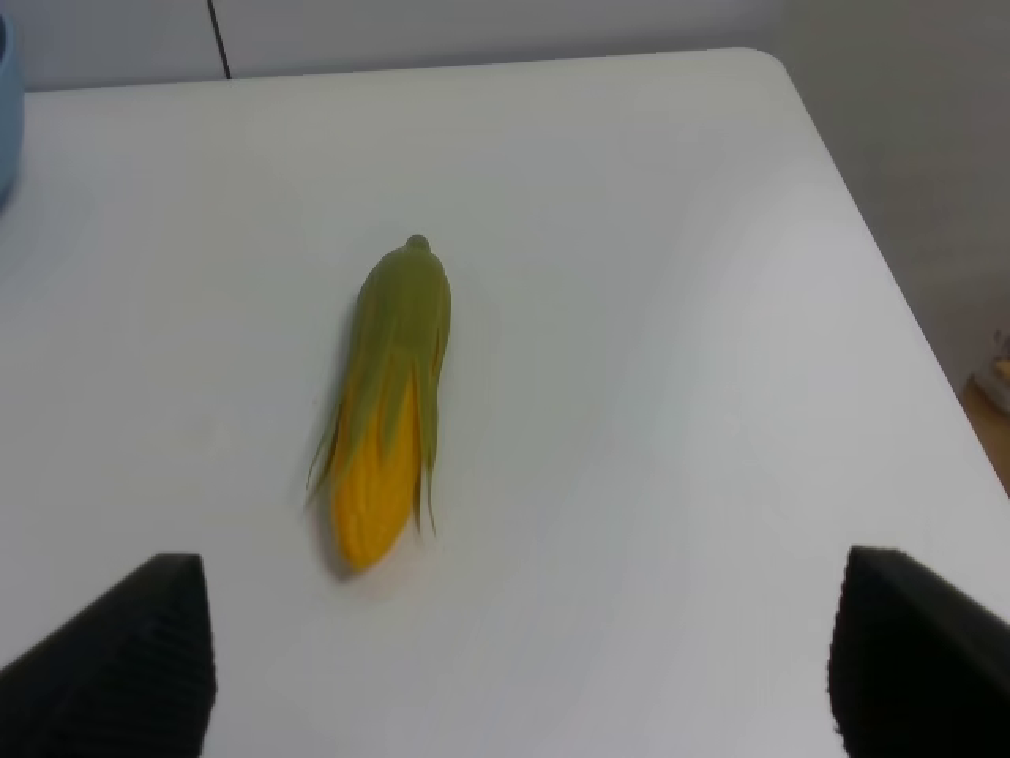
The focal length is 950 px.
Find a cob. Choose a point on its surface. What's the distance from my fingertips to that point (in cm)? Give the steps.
Where the fingertips would meet: pixel (538, 629), depth ≈ 12.0 cm
Cob: pixel (387, 403), depth ≈ 43.0 cm
Forward = object depth − fingertip depth = 43.0 − 12.0 = 31.0 cm
Right of the fingertips ≈ -5.6 cm
Down from the fingertips ≈ -2.2 cm
Straight-line distance = √(forward² + right² + down²) = √(31.0² + (-5.6)² + (-2.2)²) = 31.6 cm
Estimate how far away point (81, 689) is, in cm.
8.5
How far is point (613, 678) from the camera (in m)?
0.390
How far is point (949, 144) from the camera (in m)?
0.806
